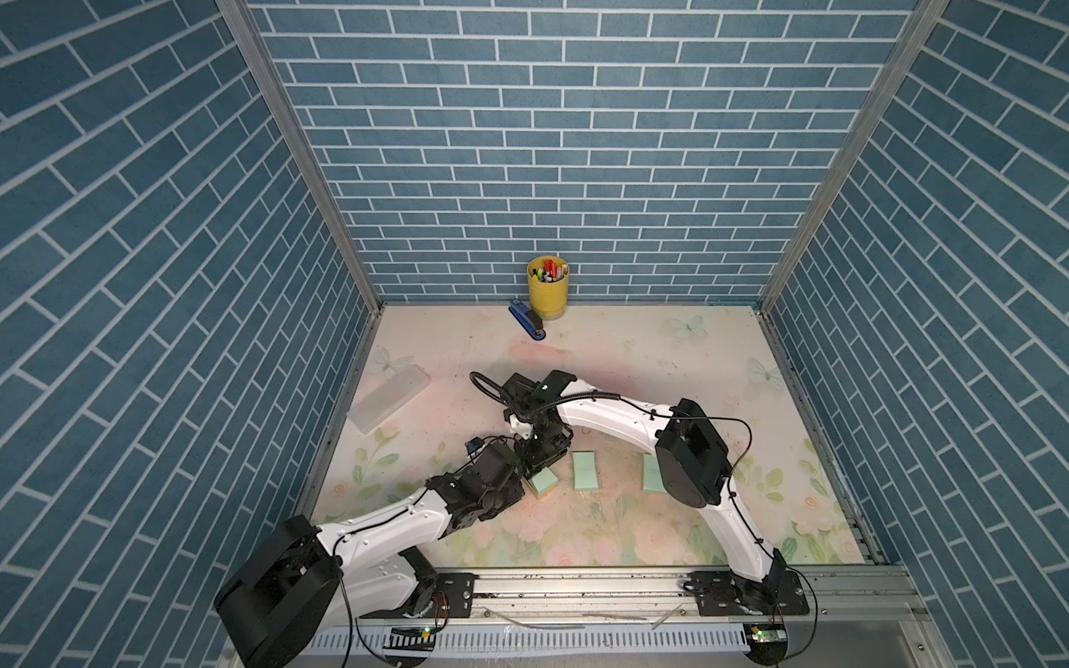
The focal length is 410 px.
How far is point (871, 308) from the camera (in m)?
0.863
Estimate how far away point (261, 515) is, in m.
0.789
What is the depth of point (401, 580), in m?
0.608
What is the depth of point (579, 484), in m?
0.865
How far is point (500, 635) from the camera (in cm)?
72.0
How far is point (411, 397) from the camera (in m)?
1.026
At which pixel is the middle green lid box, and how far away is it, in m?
(585, 465), 0.892 m
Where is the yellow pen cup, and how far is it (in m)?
(550, 300), 1.145 m
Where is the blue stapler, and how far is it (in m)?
(526, 318), 1.150 m
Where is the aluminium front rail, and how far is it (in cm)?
(520, 619), 73.2 cm
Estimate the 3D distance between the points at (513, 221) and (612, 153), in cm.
29.6
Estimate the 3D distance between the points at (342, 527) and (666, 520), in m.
0.621
